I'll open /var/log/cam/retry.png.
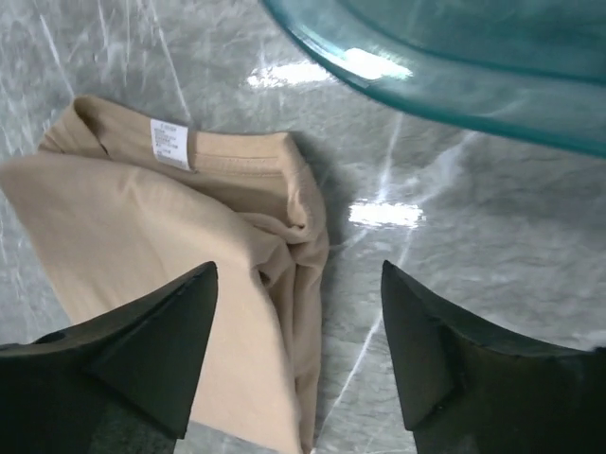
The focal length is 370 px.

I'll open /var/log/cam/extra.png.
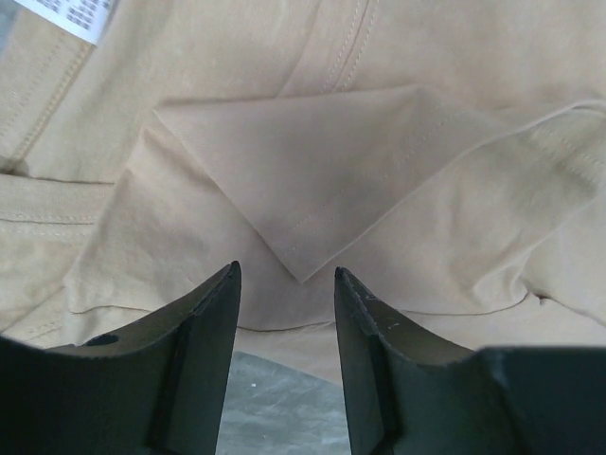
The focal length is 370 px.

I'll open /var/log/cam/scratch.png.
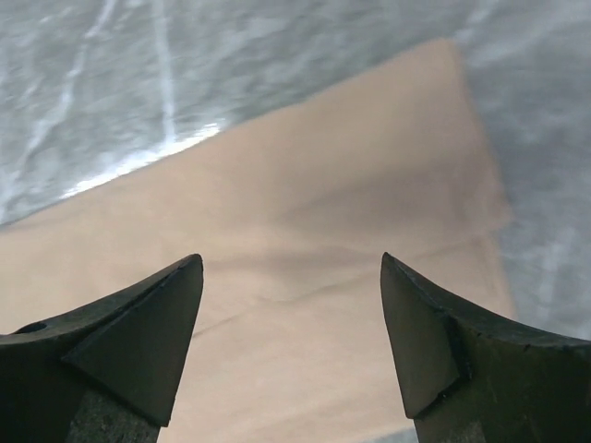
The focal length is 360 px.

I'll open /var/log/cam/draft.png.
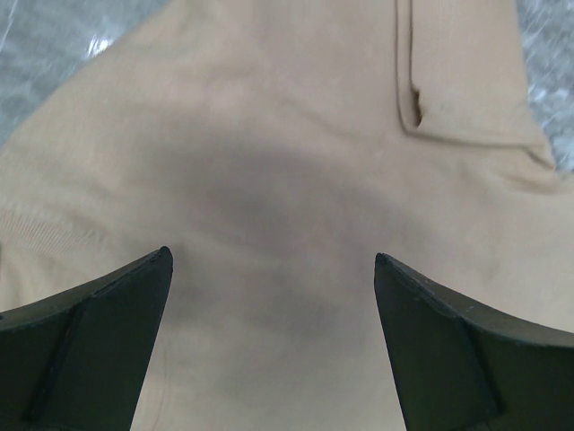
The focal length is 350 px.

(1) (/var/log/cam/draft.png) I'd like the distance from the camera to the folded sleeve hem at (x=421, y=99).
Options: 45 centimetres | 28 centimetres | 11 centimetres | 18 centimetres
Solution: 18 centimetres
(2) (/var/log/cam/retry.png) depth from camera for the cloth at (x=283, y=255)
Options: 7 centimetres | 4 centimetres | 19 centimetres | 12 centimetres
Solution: 19 centimetres
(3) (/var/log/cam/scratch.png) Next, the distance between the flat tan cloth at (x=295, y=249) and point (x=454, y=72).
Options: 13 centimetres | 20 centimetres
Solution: 13 centimetres
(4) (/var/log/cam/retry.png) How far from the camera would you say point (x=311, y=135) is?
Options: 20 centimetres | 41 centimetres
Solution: 20 centimetres
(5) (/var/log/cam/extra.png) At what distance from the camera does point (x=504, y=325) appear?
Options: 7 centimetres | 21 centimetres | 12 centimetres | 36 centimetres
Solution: 21 centimetres
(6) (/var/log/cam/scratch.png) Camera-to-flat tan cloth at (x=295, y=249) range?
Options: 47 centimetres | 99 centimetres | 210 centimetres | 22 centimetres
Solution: 22 centimetres
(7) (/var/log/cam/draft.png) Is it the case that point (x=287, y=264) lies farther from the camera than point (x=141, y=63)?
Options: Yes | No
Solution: Yes
